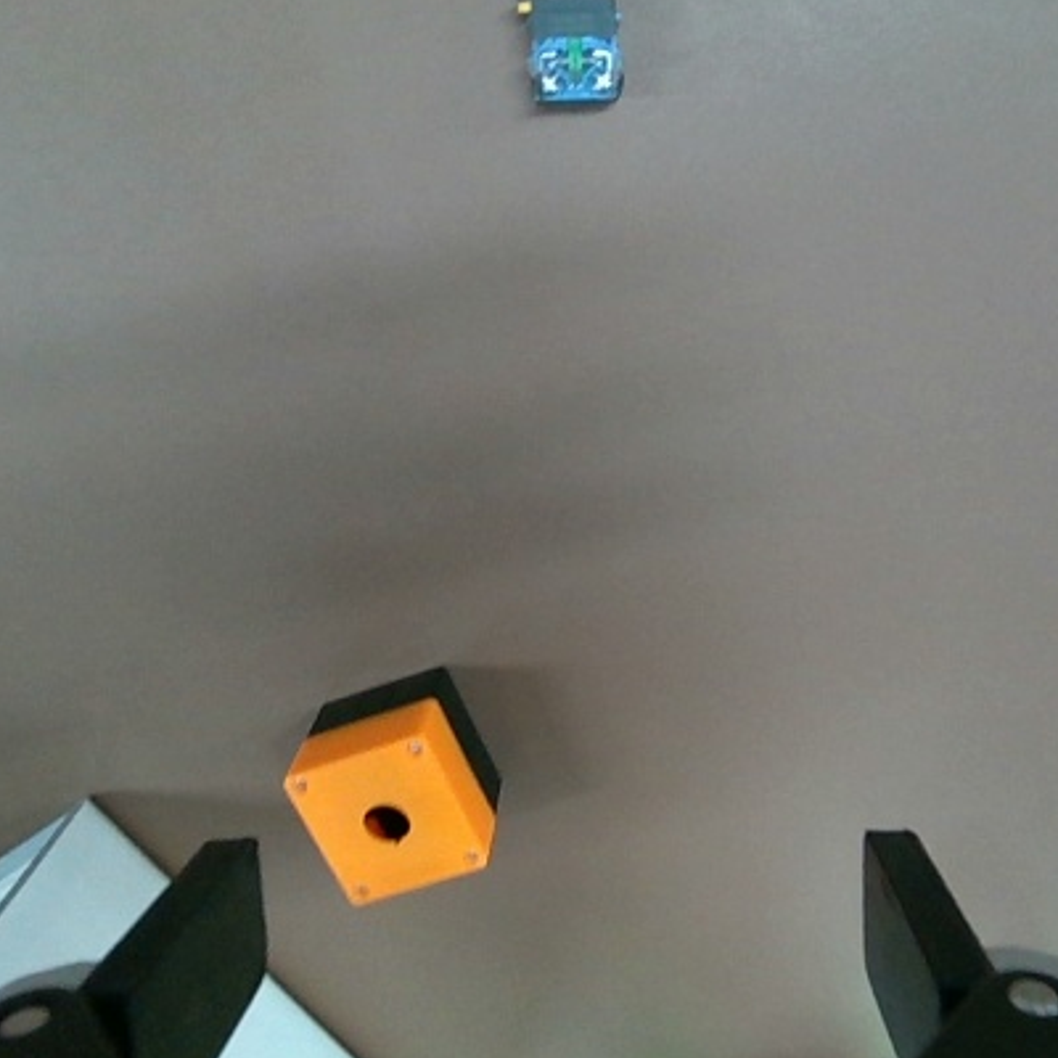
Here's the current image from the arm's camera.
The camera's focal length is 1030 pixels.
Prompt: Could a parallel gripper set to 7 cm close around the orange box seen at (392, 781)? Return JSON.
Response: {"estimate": false}

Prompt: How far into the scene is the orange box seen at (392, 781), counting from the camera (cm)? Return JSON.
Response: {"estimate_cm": 46}

